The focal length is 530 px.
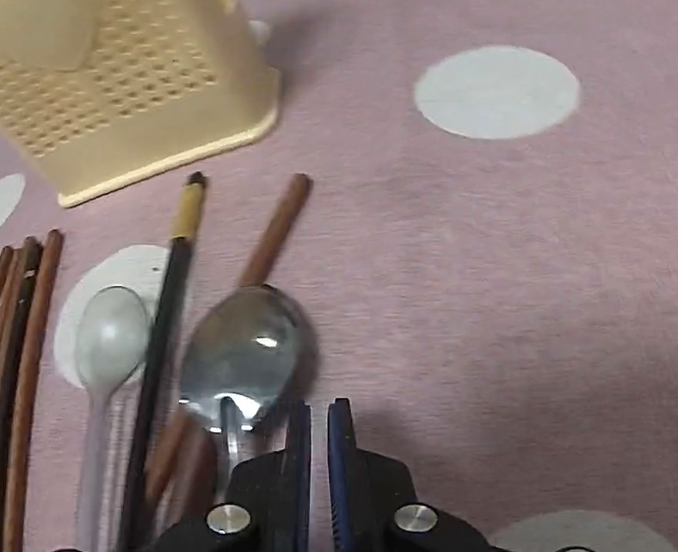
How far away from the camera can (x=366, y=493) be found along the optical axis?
0.09m

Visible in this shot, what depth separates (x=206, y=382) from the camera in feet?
0.50

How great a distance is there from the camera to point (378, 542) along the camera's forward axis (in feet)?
0.25

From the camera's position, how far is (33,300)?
21.7cm

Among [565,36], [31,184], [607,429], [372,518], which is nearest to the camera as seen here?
[372,518]

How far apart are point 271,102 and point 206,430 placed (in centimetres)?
16.0

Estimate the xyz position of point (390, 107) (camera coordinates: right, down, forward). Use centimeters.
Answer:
(2.3, -7.4, 22.5)

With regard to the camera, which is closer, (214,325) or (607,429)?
(607,429)

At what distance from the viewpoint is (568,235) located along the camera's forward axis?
16.0 cm

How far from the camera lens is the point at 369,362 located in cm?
15.6

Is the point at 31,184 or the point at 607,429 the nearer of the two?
the point at 607,429

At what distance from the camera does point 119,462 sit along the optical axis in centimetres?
16.0

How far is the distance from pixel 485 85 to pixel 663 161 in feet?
0.28

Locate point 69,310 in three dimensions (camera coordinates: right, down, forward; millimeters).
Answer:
(-120, 15, 214)

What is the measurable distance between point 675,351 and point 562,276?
0.04 m

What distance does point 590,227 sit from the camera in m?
0.16

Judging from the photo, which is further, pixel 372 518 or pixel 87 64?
pixel 87 64

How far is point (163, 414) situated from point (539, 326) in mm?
122

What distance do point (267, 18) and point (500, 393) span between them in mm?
297

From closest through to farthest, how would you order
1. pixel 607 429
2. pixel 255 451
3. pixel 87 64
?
pixel 607 429, pixel 255 451, pixel 87 64

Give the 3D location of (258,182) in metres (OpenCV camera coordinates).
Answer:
(-0.034, -0.040, 0.222)

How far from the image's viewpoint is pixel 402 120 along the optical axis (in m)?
0.22

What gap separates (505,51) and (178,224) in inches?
6.68
